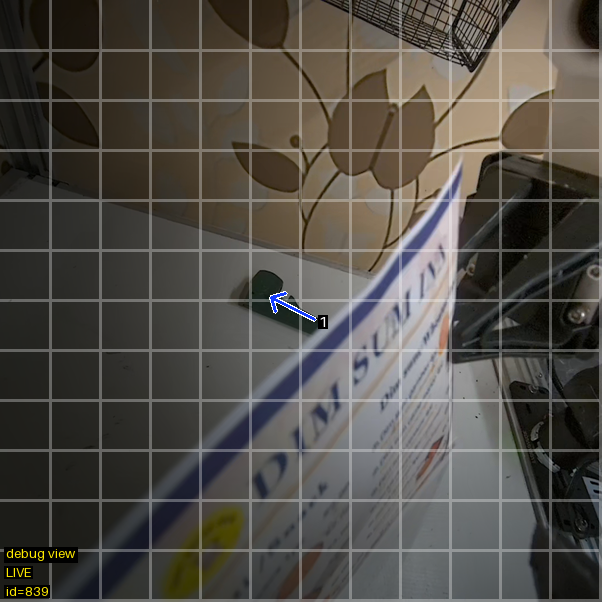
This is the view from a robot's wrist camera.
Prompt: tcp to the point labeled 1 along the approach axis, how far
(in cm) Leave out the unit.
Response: 39.4

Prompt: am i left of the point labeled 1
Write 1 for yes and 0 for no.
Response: 0

